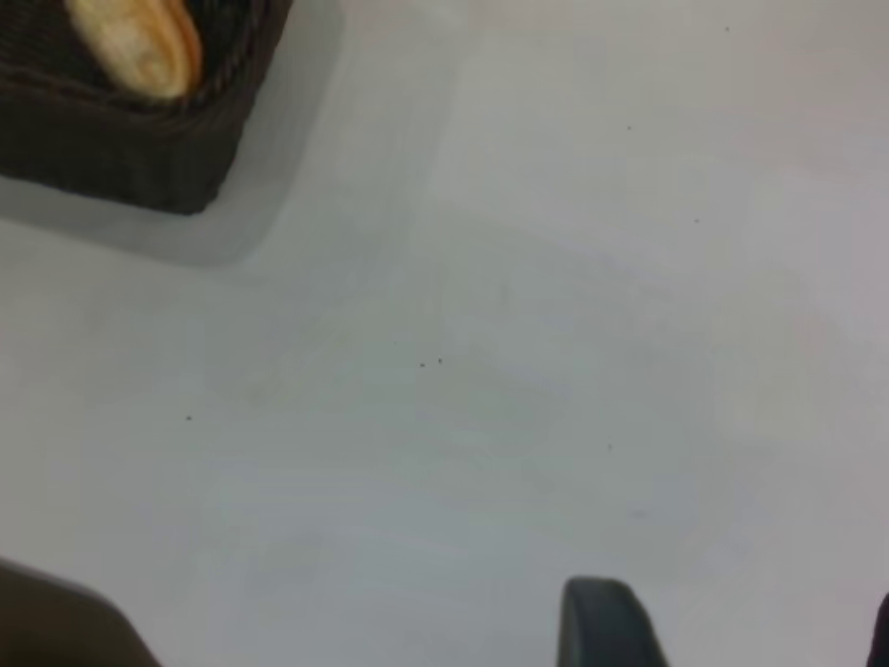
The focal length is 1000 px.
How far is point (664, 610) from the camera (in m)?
0.421
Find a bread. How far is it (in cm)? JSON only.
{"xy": [138, 40], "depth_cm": 38.6}
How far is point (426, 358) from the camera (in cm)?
47.0
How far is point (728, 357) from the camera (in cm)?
47.4
